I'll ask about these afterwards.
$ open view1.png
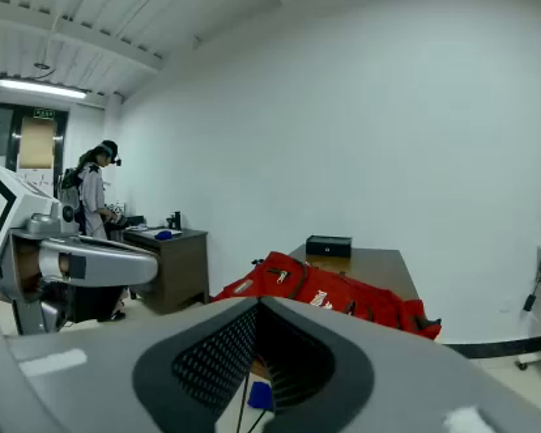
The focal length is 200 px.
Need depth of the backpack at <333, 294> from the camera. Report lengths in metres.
0.45 m
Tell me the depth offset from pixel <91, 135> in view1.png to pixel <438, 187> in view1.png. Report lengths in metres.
-1.68 m
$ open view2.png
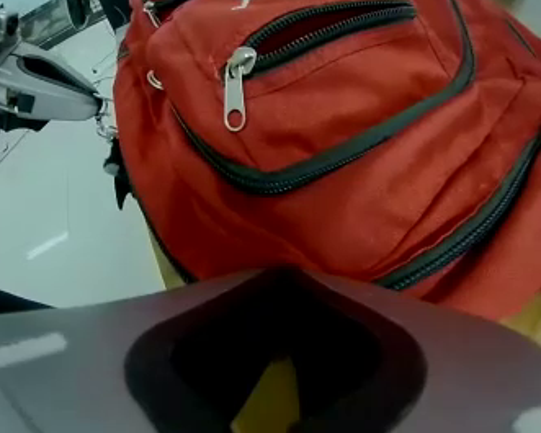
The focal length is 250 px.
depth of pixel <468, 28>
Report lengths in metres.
0.12 m
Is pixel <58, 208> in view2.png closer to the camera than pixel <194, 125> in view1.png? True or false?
true
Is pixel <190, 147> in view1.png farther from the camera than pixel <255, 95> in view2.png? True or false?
true
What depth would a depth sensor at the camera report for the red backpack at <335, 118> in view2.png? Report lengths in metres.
0.12 m
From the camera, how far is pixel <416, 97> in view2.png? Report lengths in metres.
0.12 m
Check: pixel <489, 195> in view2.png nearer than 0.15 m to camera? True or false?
true
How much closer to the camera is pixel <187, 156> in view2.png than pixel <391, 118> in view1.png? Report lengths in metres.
0.83 m
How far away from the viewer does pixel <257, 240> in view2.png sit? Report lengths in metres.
0.12 m
